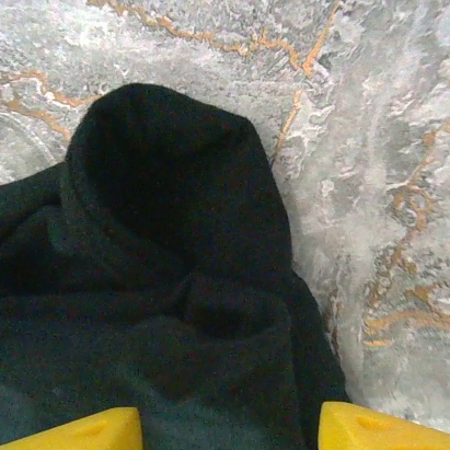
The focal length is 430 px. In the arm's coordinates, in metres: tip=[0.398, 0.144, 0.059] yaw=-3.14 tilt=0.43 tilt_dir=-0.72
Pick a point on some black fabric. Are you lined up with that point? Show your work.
Black fabric: pixel (123, 276)
Spot straight below the gripper: (244, 402)
Error right in the picture: about -0.041 m
Error up in the picture: about 0.027 m
Picture right, in the arm's axes = (cos(yaw), sin(yaw)) = (cos(-3.14), sin(-3.14)) = (-1.000, -0.002)
Picture up, in the arm's axes = (-sin(yaw), cos(yaw)) = (0.002, -1.000)
Move = error right * picture right + error up * picture up = -0.041 * (-1.000, -0.002) + 0.027 * (0.002, -1.000) = (0.041, -0.027) m
Target = tip + move = (0.398, 0.144) + (0.041, -0.027) = (0.439, 0.117) m
Length of the move = sqrt(0.041^2 + (-0.027)^2) = 0.049 m
Lined up (within 0.02 m)? 0.049 >= 0.02, so no
